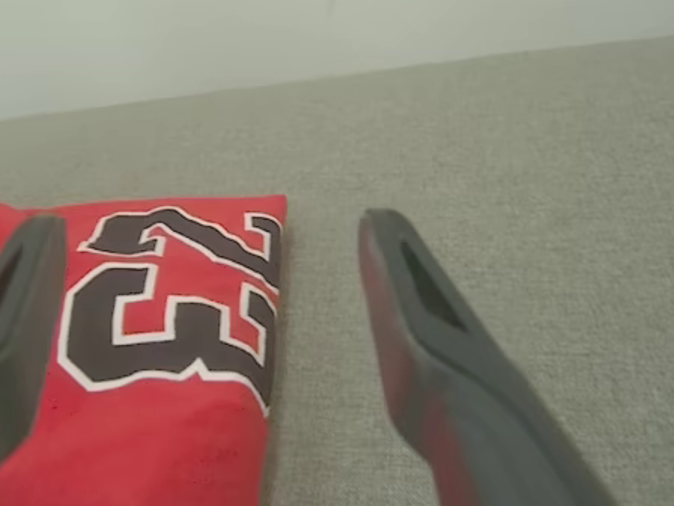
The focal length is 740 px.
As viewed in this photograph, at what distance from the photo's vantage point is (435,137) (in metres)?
0.352

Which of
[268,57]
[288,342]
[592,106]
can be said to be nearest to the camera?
[288,342]

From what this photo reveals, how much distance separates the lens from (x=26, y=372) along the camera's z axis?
0.085 m

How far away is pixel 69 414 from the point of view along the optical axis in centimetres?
20.3

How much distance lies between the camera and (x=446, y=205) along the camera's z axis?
30.3 cm

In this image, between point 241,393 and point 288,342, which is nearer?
point 241,393

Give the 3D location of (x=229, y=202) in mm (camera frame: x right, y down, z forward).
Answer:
(-43, -20, 287)

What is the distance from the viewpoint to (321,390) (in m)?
0.238

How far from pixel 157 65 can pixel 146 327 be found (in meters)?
0.466

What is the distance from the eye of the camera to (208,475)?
0.619 ft

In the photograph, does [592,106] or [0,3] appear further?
[0,3]

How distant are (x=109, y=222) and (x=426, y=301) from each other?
200mm

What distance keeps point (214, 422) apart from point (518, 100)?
0.243m

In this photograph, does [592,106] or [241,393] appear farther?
[592,106]

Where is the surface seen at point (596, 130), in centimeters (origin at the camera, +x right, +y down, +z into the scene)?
(11.1, -5.4, 33.2)

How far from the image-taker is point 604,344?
0.771 feet

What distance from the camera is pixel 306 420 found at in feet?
0.754

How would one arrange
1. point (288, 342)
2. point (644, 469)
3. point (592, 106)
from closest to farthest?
point (644, 469), point (288, 342), point (592, 106)

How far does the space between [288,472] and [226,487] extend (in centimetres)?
3.0

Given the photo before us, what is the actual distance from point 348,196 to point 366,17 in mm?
311

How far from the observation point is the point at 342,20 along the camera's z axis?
58.8 cm

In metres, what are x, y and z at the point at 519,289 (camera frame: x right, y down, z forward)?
(0.060, 0.012, 0.259)

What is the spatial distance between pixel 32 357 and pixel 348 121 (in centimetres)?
31.0
